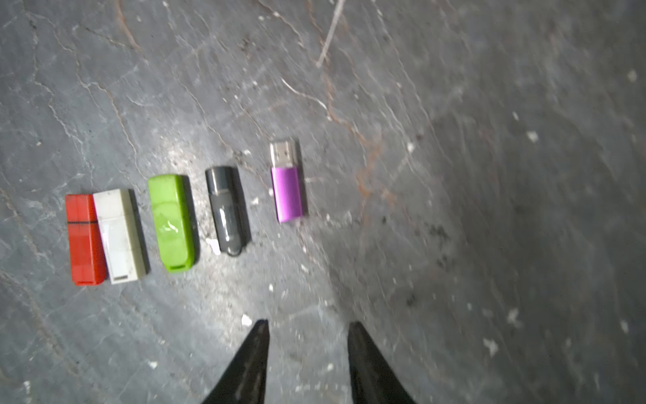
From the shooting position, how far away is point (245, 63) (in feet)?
0.489

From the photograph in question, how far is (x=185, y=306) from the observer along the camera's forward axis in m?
0.162

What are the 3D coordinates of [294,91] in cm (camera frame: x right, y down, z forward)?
(-1.1, -6.9, 15.0)

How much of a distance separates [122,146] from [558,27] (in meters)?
0.297

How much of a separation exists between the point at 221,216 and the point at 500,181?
0.190 metres

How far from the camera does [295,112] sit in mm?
151

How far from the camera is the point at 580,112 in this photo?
0.151 meters

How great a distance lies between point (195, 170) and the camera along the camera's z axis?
15.5 centimetres

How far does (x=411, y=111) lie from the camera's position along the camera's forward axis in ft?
0.496

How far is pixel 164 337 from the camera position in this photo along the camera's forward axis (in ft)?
0.537

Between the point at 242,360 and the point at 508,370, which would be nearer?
the point at 242,360

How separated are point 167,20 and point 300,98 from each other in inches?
3.87

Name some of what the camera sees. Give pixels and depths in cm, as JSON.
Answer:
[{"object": "purple drive", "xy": [286, 193], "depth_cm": 14.7}]

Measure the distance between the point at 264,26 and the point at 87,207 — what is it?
0.527 ft

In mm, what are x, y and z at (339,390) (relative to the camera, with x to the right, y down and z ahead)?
(21, 129, 166)

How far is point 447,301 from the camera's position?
16.1 cm

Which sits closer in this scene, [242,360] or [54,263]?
[242,360]

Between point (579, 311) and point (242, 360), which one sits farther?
point (579, 311)
